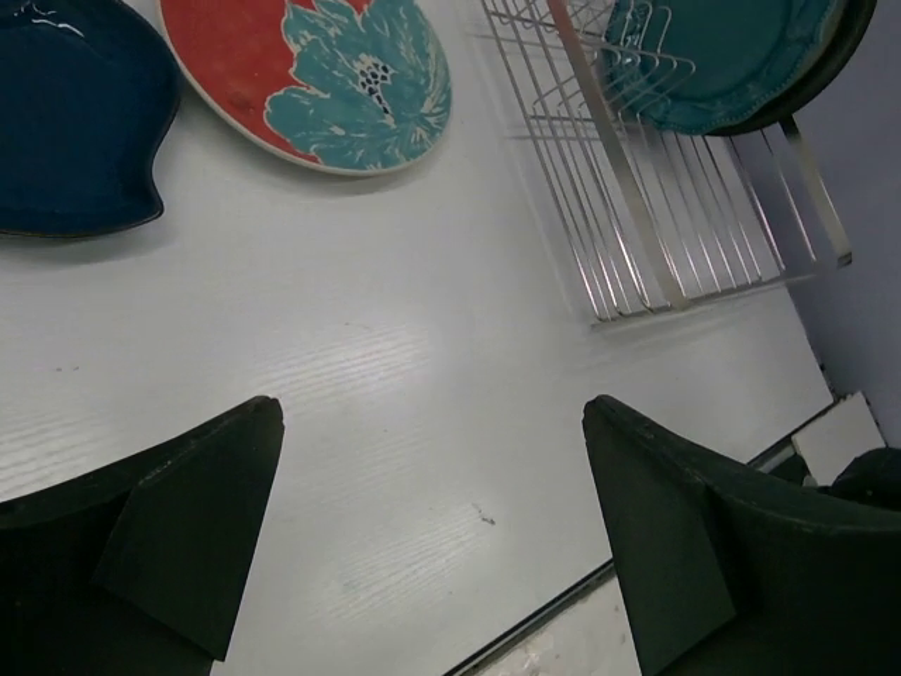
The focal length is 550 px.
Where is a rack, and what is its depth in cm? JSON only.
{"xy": [677, 221], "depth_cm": 60.1}
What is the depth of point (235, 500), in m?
0.120
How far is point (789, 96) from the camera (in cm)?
49.9
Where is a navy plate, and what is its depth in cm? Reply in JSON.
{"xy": [89, 73], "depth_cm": 30.4}
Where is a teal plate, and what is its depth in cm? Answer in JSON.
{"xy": [749, 48], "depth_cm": 50.9}
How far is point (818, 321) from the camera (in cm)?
72.2
